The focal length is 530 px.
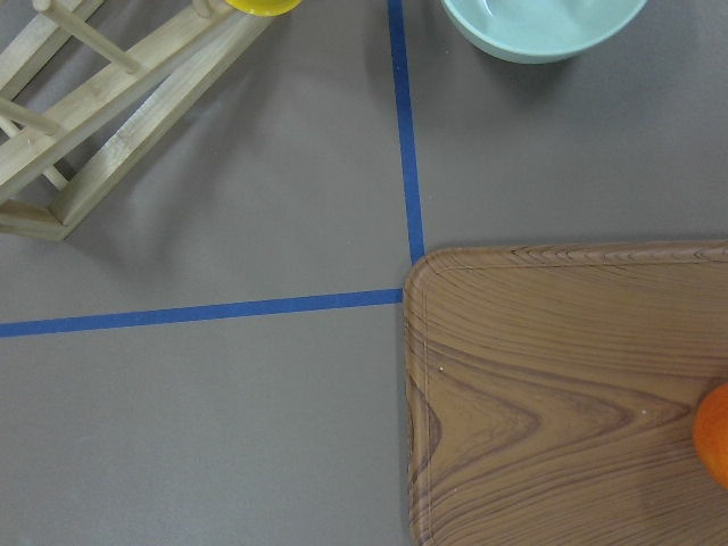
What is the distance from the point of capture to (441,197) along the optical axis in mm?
358

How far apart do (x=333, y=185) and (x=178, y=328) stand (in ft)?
0.480

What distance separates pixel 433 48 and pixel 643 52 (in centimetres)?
13.9

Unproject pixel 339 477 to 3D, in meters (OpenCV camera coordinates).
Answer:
(-0.017, 0.137, 0.360)

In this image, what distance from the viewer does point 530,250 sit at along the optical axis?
34.9 cm

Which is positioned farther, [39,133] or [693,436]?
[693,436]

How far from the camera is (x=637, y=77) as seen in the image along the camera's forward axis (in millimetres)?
351

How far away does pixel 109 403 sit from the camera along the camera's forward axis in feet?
1.215

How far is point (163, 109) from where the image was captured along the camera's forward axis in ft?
1.163

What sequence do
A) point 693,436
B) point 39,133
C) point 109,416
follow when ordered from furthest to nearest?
point 109,416, point 693,436, point 39,133

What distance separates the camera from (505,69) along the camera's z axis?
0.357 metres

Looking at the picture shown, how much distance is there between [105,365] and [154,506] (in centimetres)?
10.4

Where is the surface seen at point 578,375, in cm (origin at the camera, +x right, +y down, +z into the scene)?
(13.9, 6.5, 34.5)

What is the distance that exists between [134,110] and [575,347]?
0.336 m

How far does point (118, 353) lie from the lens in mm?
370

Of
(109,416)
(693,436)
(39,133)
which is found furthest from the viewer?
(109,416)

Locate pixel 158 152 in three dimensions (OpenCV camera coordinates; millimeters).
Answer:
(-144, -86, 370)

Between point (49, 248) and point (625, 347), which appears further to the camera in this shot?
point (49, 248)

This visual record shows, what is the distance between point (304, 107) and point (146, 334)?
0.193 metres

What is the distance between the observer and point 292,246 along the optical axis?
0.364 meters

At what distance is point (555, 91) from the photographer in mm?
355

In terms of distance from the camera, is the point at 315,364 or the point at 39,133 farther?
the point at 315,364

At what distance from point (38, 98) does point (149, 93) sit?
9.0 centimetres
